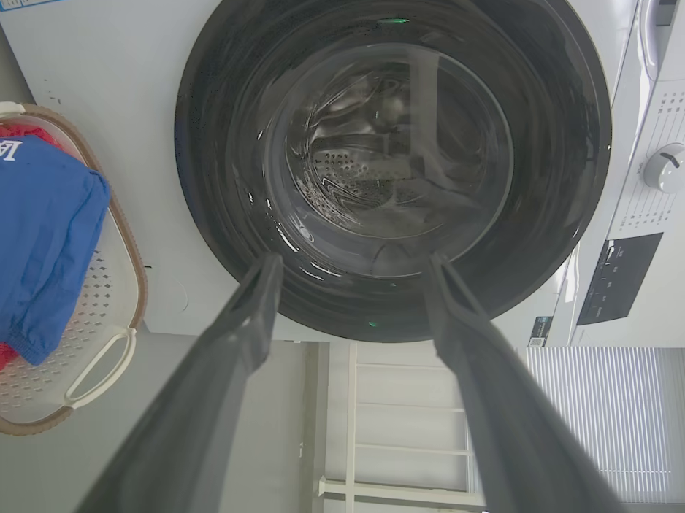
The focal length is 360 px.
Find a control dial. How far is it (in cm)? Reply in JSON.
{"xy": [671, 166], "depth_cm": 40.4}
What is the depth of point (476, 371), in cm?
6.9
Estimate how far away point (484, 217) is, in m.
0.463
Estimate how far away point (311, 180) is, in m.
0.506
